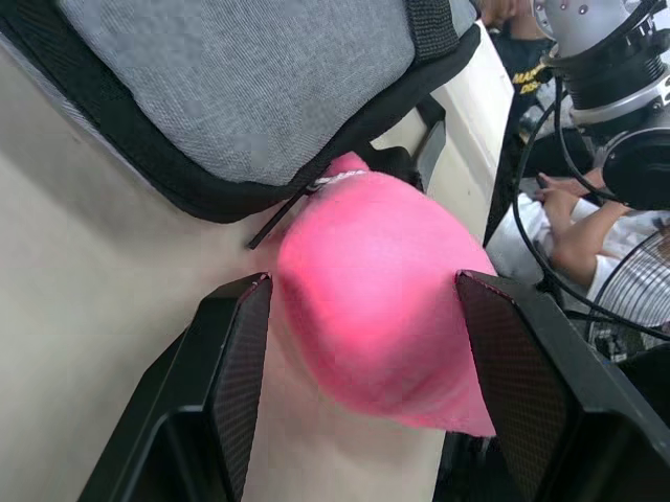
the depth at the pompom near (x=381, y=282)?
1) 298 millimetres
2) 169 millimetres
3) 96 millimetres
3
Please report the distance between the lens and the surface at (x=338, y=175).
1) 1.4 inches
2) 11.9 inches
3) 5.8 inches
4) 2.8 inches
3
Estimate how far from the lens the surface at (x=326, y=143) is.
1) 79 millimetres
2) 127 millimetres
2
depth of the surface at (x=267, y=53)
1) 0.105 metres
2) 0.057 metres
1
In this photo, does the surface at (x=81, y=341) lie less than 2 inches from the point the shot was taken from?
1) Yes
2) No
2
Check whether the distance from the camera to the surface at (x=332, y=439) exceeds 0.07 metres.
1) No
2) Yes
2
